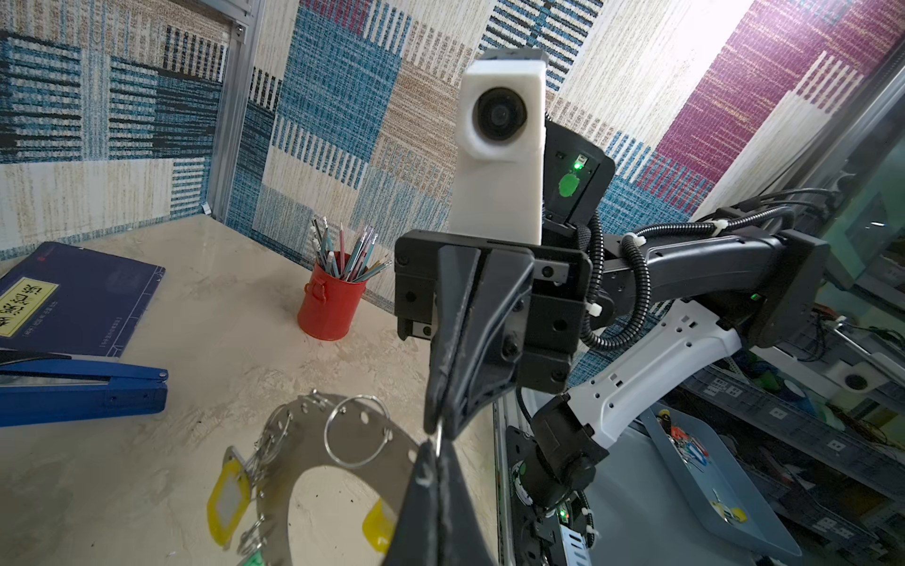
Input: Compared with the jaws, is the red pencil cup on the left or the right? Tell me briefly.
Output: Left, as far as I can tell.
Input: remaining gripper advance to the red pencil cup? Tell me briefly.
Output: The red pencil cup: 379 millimeters.
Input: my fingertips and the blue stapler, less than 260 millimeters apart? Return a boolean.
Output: False
